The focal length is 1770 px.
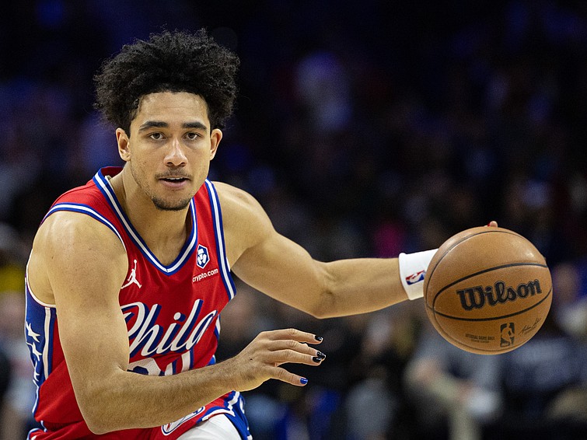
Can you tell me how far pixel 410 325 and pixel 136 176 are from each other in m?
7.64

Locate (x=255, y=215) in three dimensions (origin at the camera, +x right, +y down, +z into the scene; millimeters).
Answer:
(-177, -20, 8195)

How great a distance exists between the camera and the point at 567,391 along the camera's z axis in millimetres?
13531

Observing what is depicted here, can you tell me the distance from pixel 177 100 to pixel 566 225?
417 inches

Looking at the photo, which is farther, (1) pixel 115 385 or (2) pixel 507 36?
(2) pixel 507 36

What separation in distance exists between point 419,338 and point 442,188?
4.31 meters

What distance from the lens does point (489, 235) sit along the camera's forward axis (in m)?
7.71

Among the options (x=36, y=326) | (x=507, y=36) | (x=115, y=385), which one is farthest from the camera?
(x=507, y=36)

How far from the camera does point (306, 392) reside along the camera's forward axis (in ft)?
48.8

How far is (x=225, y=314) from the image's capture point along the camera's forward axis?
49.5ft

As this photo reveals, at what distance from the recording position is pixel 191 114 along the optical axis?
23.2ft

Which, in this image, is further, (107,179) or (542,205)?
(542,205)

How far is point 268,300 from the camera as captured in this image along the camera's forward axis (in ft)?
54.6

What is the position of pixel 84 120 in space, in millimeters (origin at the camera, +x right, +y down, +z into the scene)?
(-2453, -1172, 20710)

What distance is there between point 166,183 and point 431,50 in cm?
1566

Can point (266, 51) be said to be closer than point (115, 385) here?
No

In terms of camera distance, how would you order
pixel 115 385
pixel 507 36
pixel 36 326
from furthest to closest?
pixel 507 36
pixel 36 326
pixel 115 385

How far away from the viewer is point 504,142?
61.6 feet

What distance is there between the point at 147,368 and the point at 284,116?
1463cm

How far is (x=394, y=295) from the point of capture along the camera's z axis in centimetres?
842

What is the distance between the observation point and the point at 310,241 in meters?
18.6

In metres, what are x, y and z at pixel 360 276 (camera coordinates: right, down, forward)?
(0.32, 0.27, 8.50)

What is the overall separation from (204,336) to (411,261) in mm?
1175
